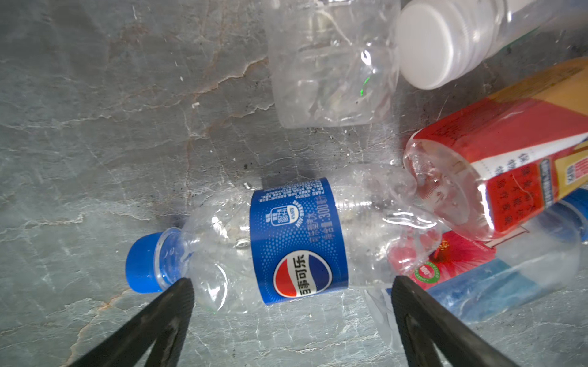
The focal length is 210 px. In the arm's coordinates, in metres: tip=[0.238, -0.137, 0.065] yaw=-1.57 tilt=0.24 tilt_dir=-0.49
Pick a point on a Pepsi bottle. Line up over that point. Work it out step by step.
Pepsi bottle: pixel (274, 245)
Where the gripper would land: (292, 292)
Gap right in the picture ≈ -0.007 m
Gap up in the picture ≈ 0.022 m
Picture right, in the arm's axes = (cos(yaw), sin(yaw)) = (cos(-1.57), sin(-1.57)) = (0.001, -1.000)
Picture up, in the arm's axes = (-sin(yaw), cos(yaw)) = (1.000, 0.001)
Move = gap right × picture right + gap up × picture up = -0.007 × (0.001, -1.000) + 0.022 × (1.000, 0.001) = (0.022, 0.007) m
Goal = tip + move = (0.238, -0.137) + (0.022, 0.007) = (0.260, -0.130) m
Distance to move = √(0.022² + 0.007²) = 0.023 m
Lined up before moving (within 0.02 m)? 0.023 ≥ 0.02, so no
